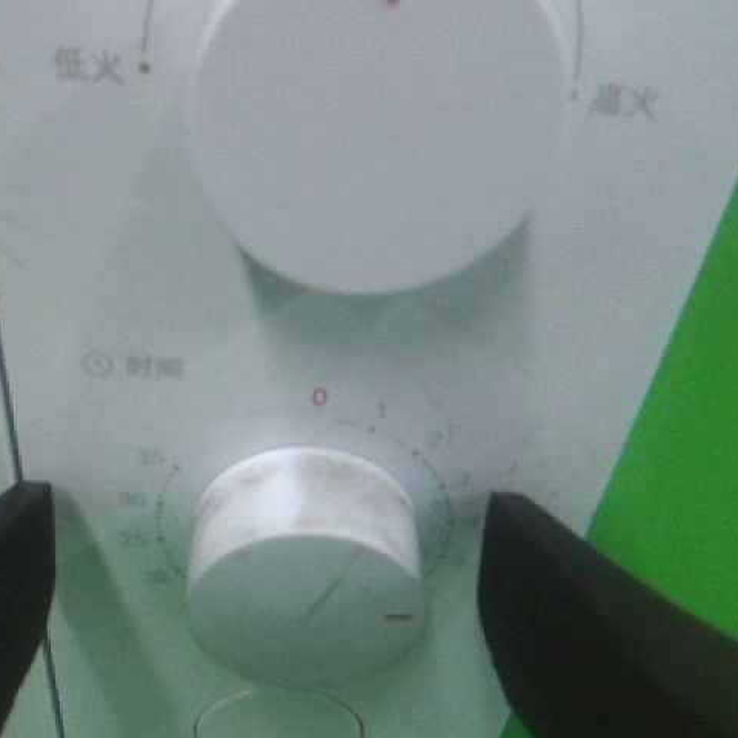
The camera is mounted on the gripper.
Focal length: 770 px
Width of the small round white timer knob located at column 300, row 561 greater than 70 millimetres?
No
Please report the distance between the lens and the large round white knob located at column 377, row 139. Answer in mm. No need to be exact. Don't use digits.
Seventy-six millimetres
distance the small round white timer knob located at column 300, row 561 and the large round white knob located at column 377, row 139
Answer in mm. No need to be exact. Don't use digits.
Sixty-two millimetres
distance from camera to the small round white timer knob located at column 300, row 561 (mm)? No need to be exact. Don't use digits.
One hundred ten millimetres
